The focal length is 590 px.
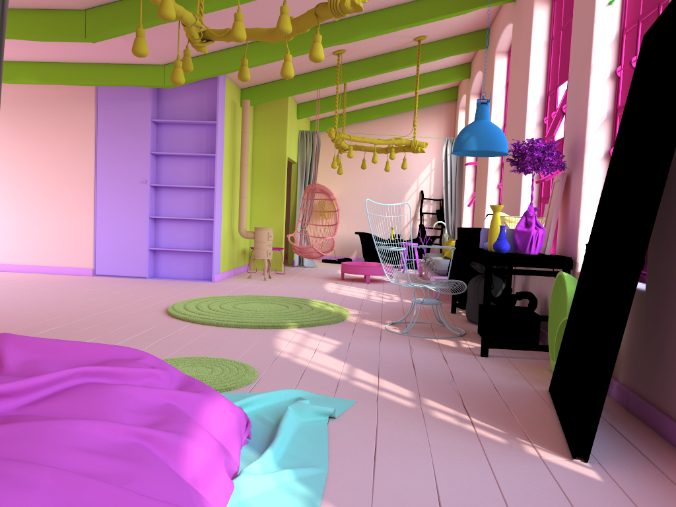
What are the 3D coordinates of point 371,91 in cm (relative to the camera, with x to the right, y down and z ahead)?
(66, -330, 1145)

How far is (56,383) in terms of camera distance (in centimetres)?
207

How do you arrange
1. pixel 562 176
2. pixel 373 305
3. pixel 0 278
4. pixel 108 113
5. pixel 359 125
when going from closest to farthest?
pixel 562 176, pixel 373 305, pixel 0 278, pixel 108 113, pixel 359 125

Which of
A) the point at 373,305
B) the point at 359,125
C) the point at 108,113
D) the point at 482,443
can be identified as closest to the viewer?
the point at 482,443

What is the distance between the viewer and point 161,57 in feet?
24.2

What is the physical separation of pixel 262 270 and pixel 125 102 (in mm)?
3771

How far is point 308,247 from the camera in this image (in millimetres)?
9837

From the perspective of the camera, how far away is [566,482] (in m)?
2.40

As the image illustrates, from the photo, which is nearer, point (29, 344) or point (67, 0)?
point (29, 344)

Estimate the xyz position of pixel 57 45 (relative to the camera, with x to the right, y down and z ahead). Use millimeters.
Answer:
(-3327, -2553, 6950)

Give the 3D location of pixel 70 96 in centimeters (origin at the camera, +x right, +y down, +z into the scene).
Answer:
(-393, -241, 862)

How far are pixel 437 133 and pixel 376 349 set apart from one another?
9.78 meters

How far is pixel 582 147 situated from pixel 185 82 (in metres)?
5.25

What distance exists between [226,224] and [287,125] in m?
2.47

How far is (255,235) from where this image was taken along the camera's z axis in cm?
927

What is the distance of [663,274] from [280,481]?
2.25 metres

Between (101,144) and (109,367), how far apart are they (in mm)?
7196

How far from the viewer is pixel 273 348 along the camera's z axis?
4.58 m

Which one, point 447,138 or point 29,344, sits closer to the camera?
point 29,344

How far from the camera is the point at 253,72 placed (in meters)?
8.89

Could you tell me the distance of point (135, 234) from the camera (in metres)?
8.67

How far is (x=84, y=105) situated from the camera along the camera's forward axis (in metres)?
8.61

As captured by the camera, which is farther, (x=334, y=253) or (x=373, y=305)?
(x=334, y=253)
